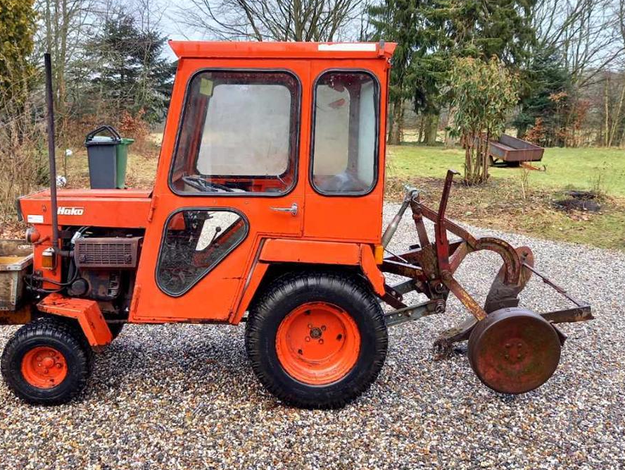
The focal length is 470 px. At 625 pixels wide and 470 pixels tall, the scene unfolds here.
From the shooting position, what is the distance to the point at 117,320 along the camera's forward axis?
2.84 m

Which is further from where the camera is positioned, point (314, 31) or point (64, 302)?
point (314, 31)

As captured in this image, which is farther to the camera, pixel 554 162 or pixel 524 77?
pixel 524 77

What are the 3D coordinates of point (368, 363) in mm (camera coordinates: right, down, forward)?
(308, 717, 2737)

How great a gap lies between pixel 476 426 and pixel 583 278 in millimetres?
3769

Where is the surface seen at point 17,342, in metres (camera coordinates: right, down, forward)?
(-1.67, 0.60, 2.60)

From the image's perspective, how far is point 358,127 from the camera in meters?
2.66

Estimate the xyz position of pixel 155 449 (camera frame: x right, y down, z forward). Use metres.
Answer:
(-0.80, 1.09, 2.42)

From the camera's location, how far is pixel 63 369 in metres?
2.72

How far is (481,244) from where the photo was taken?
3.13 meters

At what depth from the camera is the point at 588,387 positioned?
10.6ft

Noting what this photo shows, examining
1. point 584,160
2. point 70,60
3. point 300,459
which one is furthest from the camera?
point 584,160

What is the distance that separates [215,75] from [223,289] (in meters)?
1.20

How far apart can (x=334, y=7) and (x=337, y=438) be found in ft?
52.8

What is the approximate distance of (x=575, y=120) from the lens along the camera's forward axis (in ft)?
74.3

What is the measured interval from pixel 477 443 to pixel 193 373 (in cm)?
175

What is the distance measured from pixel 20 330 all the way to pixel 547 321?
3054 mm

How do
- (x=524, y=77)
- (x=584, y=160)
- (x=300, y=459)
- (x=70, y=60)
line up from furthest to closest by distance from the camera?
(x=524, y=77), (x=584, y=160), (x=70, y=60), (x=300, y=459)

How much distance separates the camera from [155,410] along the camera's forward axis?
8.98ft

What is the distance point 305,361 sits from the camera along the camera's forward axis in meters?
2.88

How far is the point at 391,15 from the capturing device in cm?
2044

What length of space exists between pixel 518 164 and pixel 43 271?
11.0m

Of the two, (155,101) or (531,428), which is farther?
(155,101)
